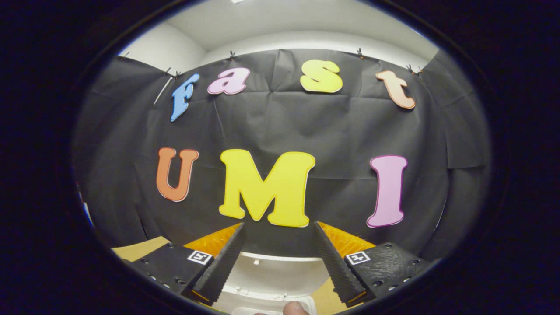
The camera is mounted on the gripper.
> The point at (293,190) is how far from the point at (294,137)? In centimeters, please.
Roughly 21.6 cm.
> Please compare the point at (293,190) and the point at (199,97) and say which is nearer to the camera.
That would be the point at (293,190).
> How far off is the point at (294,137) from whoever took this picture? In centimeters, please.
Estimated at 49.8 cm.
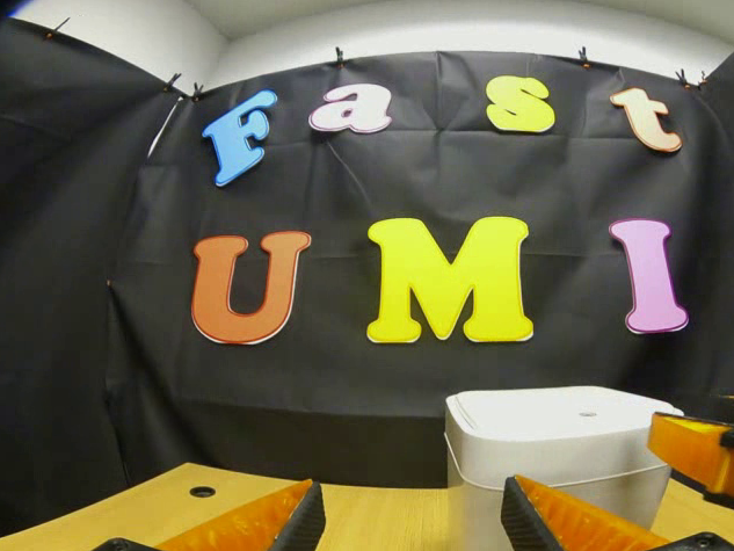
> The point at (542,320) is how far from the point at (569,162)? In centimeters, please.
Roughly 44.3 cm.
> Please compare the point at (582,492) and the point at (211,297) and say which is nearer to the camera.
That would be the point at (582,492).
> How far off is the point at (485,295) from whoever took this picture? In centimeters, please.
Estimated at 70.9 cm.
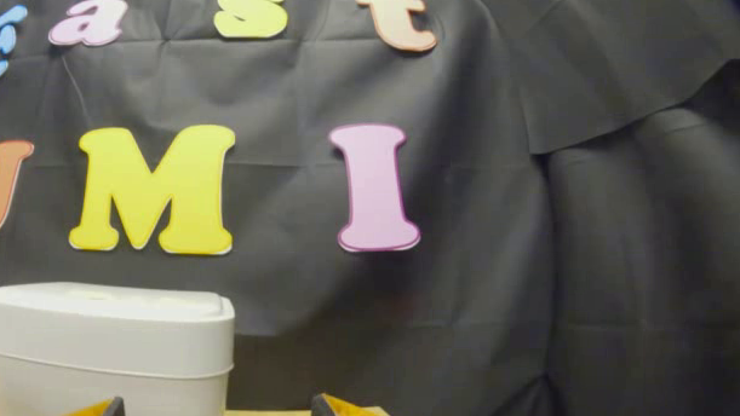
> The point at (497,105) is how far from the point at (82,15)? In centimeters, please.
Roughly 116.2 cm.
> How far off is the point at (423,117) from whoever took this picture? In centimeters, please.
Estimated at 85.4 cm.
